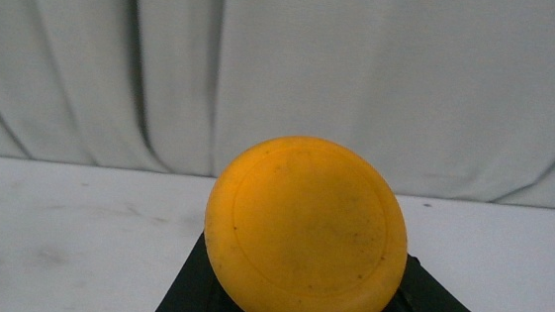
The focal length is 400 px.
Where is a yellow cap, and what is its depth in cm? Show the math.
Pixel: (305, 228)
Opposite edges: (205, 236), (406, 236)
Apparent size = 406 - 205 = 201 px
Physical size: about 3.6 cm
Depth = focal length * physical size / apparent size = 400 * 3.6 / 201 = 7.2 cm
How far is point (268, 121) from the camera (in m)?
0.377
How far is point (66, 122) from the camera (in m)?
0.416
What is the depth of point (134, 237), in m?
0.405
